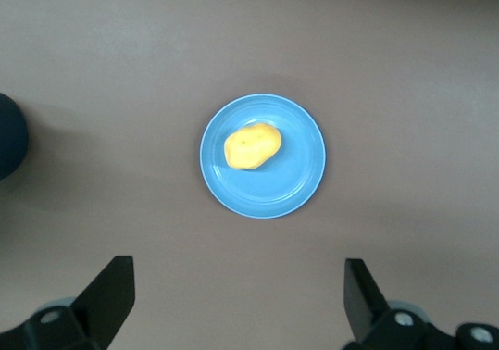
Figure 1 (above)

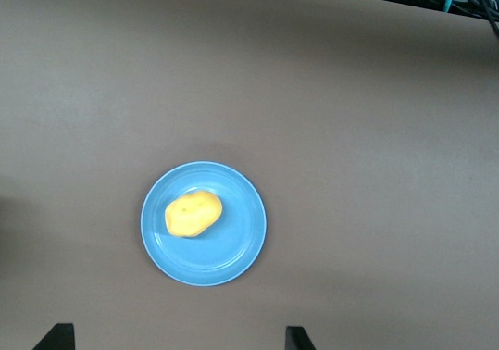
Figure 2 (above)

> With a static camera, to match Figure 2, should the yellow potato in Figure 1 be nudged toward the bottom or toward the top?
Toward the bottom
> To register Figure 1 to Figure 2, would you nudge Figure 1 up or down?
Down
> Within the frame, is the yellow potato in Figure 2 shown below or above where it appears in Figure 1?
Below
